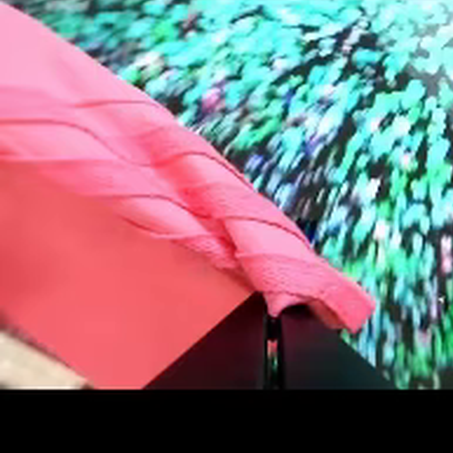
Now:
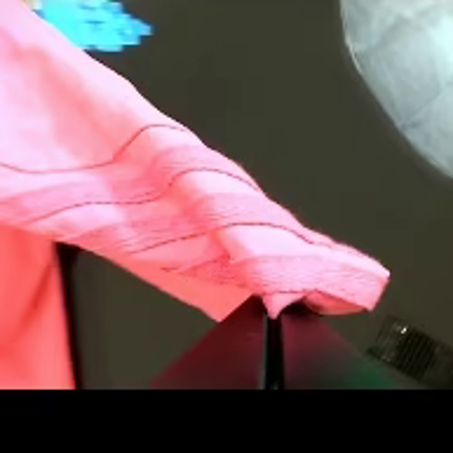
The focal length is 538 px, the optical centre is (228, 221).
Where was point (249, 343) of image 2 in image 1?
on the gripper
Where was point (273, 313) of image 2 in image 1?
moved
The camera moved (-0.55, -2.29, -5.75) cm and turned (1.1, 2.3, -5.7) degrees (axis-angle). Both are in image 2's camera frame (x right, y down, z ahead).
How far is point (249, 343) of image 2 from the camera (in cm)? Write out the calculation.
Match in image 1: it moves with the camera, so can't triangulate
Depth by eye ≈ 12.2 cm
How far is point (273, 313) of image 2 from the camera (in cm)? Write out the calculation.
Match in image 1: it moved, so can't triangulate
Depth by eye ≈ 14.7 cm
